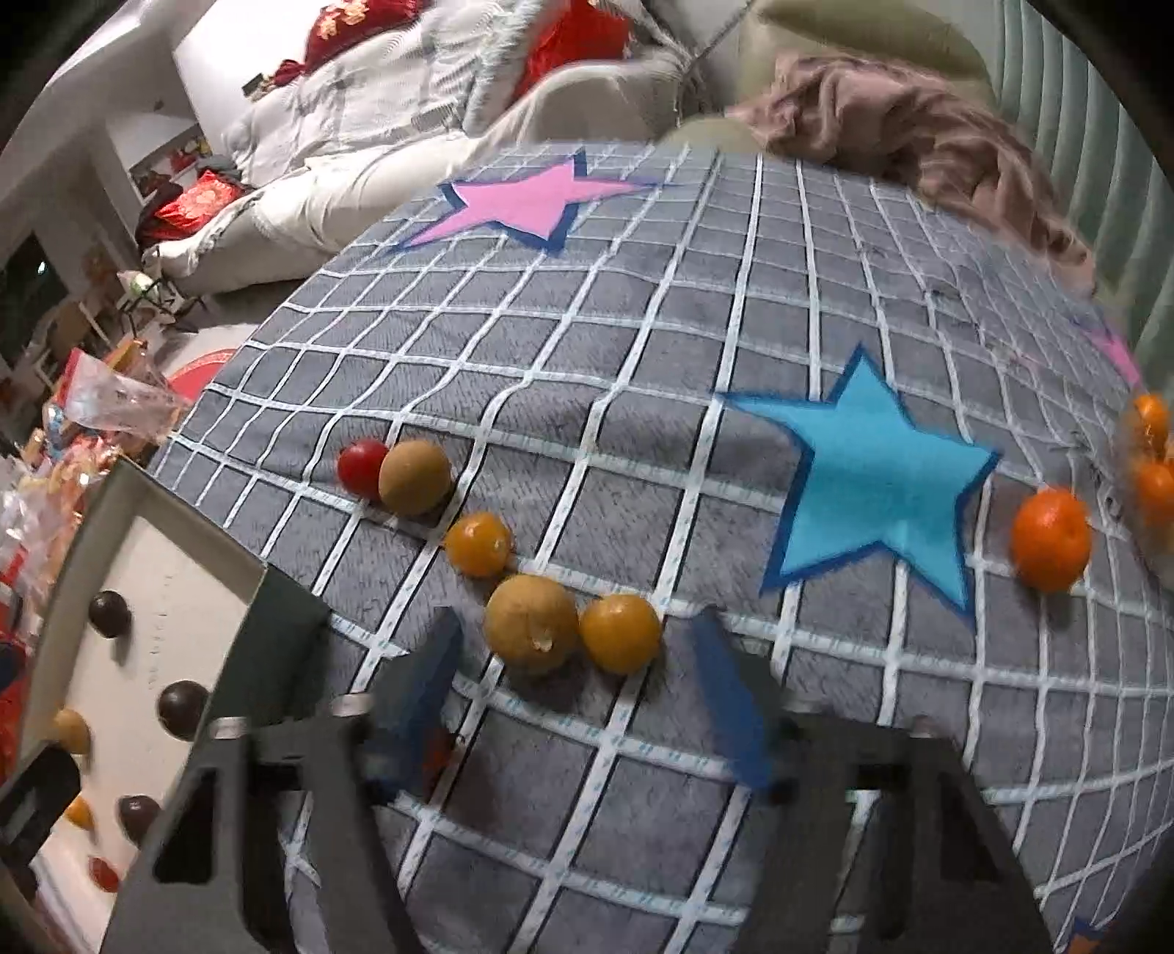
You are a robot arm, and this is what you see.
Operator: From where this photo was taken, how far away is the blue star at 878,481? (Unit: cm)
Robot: around 13.5 cm
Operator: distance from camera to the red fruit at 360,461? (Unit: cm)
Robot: around 15.3 cm
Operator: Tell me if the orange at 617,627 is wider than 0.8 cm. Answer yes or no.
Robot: yes
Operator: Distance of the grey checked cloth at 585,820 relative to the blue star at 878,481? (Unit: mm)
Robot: around 145 mm
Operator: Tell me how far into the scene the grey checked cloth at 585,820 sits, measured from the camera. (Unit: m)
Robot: around 0.100 m
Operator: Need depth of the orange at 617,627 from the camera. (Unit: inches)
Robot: around 4.4 in
